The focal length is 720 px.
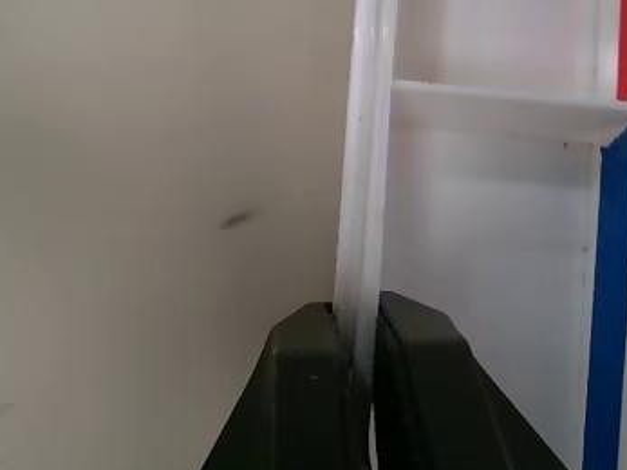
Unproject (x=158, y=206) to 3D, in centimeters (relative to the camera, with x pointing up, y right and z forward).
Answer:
(0.4, -2.4, 10.8)

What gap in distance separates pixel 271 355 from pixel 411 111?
4.8 cm

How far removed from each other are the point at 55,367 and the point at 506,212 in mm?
71

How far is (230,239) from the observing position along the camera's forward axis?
10.8cm

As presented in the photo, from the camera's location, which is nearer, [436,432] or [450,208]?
[436,432]

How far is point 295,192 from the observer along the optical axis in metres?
0.110

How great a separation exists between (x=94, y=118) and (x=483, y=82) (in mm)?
60

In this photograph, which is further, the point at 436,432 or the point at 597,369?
the point at 597,369

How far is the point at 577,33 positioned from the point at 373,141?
3.9 centimetres

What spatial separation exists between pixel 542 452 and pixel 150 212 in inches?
2.59

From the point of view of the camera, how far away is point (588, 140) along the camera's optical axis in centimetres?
11.0

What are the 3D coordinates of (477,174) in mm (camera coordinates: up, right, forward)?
(9, 25, 108)

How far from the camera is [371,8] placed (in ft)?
0.345

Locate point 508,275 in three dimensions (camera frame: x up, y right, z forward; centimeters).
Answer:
(-0.6, 2.9, 10.7)

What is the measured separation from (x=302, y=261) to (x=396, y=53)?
0.034 metres

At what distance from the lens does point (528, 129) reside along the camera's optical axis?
10.8 cm

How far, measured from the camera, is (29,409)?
10.1 cm

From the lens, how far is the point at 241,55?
0.112 meters

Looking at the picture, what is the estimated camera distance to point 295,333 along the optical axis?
7.9 cm

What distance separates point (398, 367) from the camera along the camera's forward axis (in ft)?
0.244
